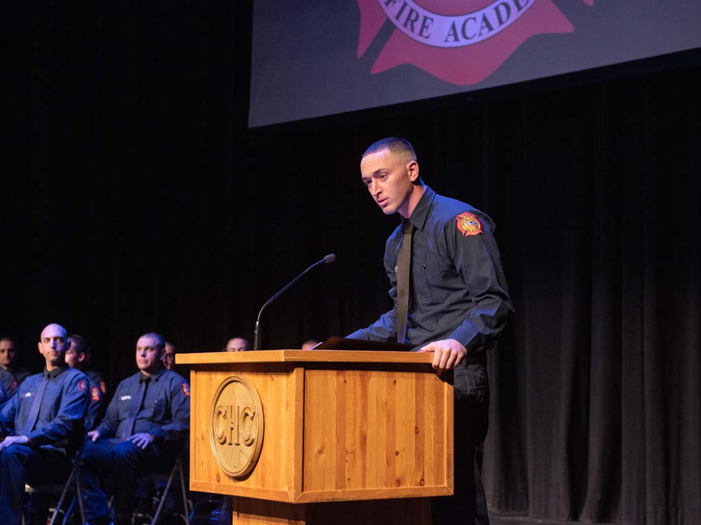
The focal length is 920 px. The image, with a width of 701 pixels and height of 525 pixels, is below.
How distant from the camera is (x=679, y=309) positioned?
5.26 metres

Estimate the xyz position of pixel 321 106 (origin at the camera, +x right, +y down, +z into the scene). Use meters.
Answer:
(-0.18, -1.00, 5.89)

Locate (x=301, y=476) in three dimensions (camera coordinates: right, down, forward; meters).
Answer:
(-0.12, 0.53, 2.28)

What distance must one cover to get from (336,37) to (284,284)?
2.20 metres

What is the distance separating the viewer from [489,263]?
8.72 ft

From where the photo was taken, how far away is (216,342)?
25.2ft

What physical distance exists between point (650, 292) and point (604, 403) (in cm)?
72

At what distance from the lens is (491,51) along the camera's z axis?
5149 mm

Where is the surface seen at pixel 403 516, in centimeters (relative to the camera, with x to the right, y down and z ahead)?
(15, 70, 253)

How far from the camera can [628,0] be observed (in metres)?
4.65

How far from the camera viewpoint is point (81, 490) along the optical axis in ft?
20.1

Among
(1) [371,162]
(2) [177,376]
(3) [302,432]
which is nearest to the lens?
(3) [302,432]

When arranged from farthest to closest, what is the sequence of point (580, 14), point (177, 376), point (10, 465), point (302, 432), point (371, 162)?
1. point (177, 376)
2. point (10, 465)
3. point (580, 14)
4. point (371, 162)
5. point (302, 432)

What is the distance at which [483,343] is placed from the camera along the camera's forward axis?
2.57 meters

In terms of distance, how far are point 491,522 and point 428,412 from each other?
3.53m

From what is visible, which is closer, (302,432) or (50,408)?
(302,432)

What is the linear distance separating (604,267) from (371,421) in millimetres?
3488

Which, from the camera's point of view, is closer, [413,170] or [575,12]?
[413,170]

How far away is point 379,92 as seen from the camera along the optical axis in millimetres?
5627

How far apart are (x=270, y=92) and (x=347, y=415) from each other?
13.8 feet

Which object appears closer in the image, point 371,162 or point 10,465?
point 371,162

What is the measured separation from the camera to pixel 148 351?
686 cm

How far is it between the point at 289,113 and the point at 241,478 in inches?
155
